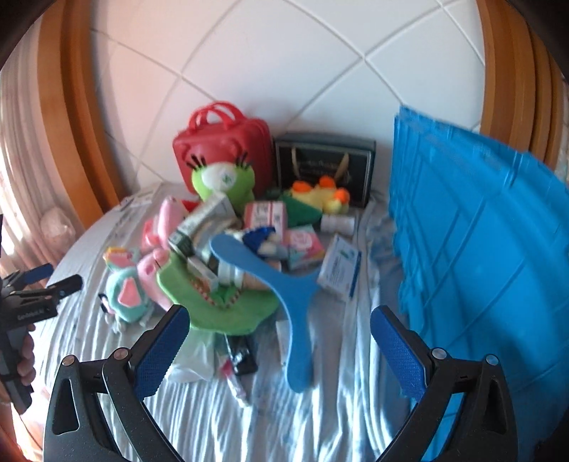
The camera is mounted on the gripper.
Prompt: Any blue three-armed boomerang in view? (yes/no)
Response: yes

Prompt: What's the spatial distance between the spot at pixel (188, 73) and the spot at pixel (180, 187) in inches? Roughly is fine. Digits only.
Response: 18

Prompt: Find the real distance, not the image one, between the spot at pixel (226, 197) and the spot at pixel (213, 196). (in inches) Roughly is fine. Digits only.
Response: 1

